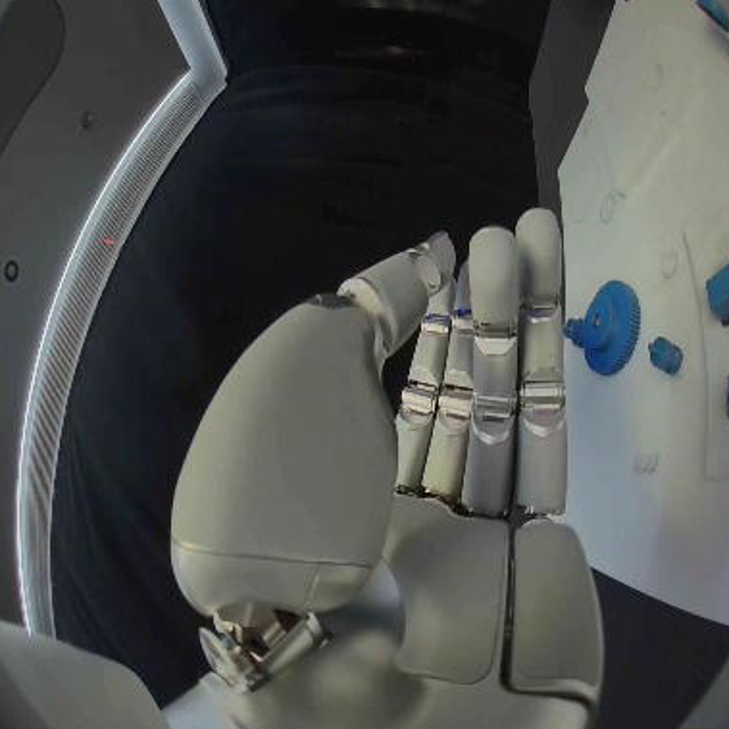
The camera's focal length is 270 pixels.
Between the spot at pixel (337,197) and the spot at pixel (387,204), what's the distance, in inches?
5.9

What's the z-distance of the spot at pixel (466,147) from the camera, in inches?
26.1

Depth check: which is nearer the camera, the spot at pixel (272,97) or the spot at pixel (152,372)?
spot at pixel (152,372)

